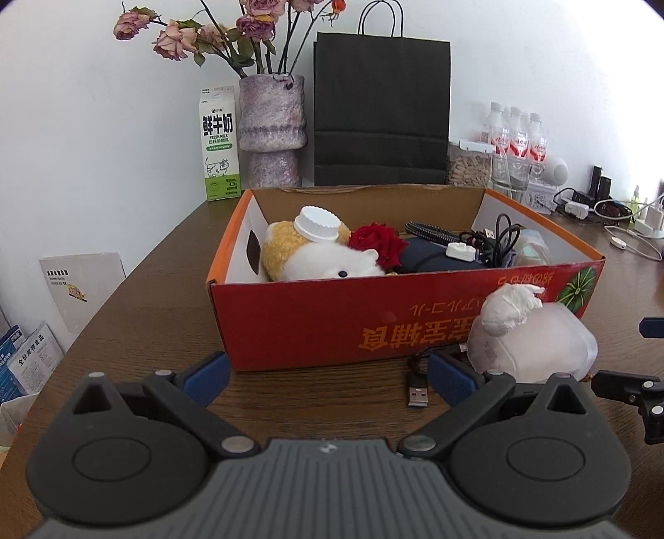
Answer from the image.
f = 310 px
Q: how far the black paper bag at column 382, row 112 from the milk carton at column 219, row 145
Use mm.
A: roughly 316 millimeters
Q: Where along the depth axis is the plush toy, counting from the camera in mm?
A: That's 244 millimeters.
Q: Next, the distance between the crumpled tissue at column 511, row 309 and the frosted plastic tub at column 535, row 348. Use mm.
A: approx 31 millimeters
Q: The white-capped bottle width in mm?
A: Maybe 39 millimeters.
